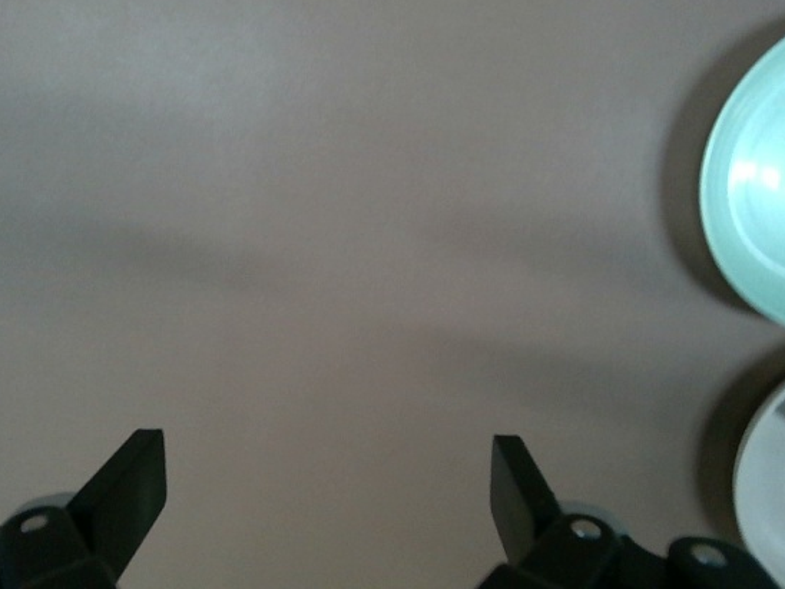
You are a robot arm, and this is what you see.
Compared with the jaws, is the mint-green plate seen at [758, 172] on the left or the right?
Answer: Right.
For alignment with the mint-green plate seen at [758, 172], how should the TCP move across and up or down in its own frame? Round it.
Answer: Right 26 cm / up 10 cm.
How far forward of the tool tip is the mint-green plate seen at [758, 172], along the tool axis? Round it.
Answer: 19 cm.
